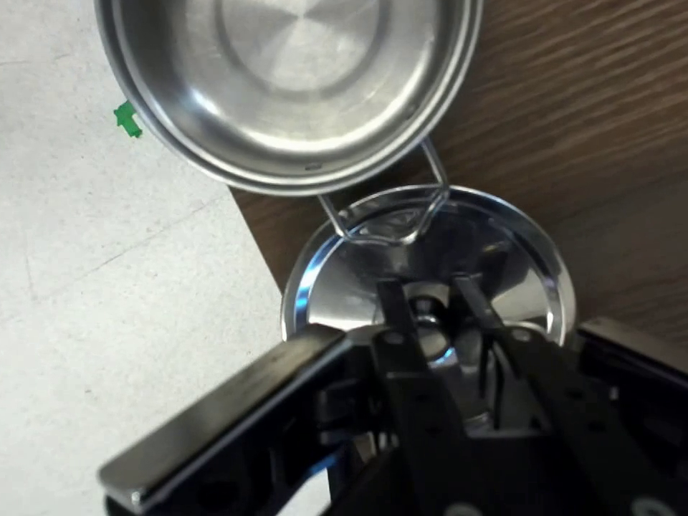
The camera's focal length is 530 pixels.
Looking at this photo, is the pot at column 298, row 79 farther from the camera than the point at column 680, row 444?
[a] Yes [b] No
a
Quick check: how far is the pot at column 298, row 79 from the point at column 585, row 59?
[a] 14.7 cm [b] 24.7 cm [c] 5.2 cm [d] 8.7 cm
d
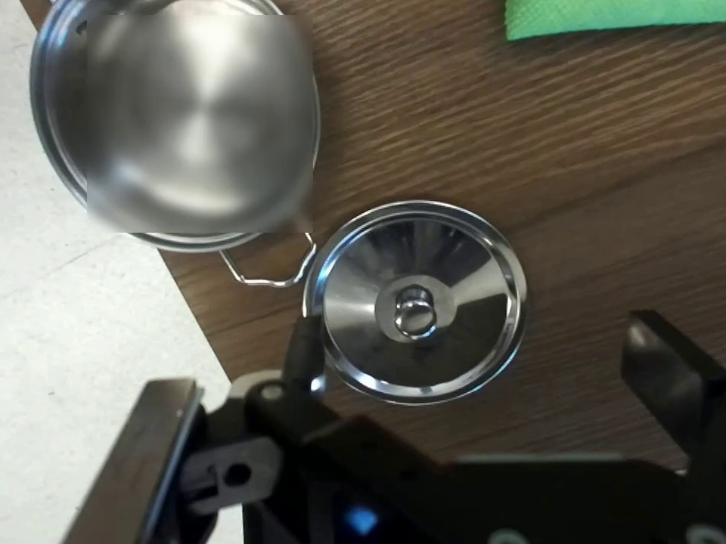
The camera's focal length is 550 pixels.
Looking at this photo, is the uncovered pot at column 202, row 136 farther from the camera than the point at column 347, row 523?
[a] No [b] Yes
b
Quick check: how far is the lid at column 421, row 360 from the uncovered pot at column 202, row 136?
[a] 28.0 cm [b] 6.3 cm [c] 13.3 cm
c
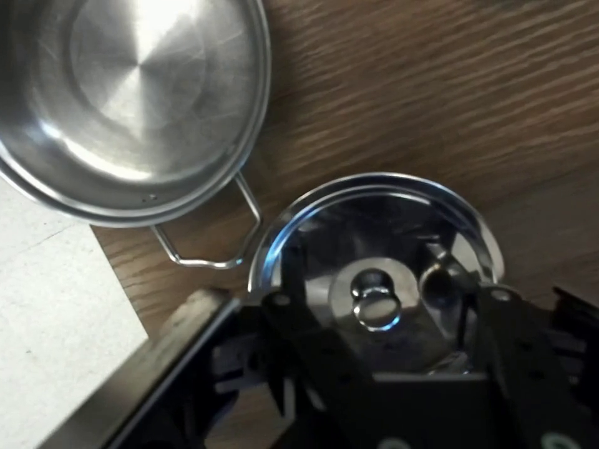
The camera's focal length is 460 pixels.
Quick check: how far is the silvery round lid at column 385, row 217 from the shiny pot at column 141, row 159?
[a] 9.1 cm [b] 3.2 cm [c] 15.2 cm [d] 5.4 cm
a
